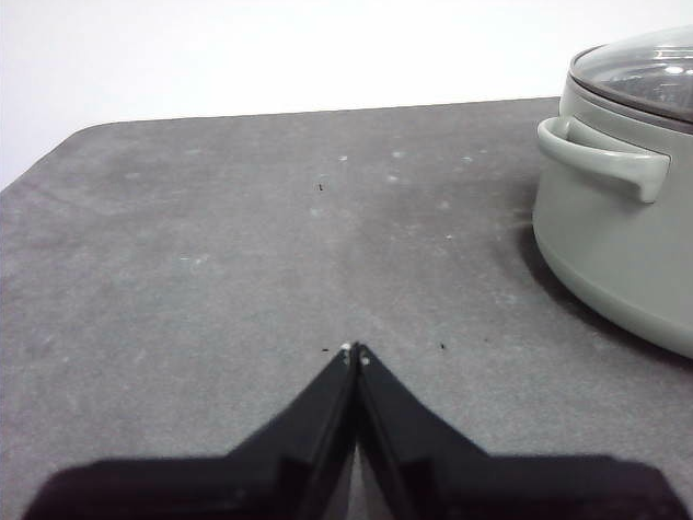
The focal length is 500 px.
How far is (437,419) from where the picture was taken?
0.297 ft

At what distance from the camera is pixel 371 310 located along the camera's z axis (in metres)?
0.345

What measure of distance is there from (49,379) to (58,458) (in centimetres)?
6.3

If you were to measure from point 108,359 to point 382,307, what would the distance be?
0.179m

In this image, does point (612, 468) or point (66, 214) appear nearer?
point (612, 468)

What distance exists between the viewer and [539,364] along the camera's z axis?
0.295m

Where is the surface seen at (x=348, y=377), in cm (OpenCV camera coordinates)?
(0.0, 2.6, 10.9)

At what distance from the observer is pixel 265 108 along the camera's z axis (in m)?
0.765

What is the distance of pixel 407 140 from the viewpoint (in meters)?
0.638

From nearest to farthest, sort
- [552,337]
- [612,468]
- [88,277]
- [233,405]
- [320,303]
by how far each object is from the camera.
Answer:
[612,468] < [233,405] < [552,337] < [320,303] < [88,277]

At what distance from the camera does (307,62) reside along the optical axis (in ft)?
2.410

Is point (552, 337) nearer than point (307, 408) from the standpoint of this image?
No

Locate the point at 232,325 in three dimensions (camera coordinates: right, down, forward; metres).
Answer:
(-0.077, 0.044, 0.336)

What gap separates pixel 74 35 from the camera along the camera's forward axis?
0.691 m

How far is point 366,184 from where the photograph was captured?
527mm

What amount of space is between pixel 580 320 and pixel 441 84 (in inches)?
21.29

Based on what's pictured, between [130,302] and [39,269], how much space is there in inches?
4.08

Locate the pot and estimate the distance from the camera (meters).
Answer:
(626,244), 0.268 meters
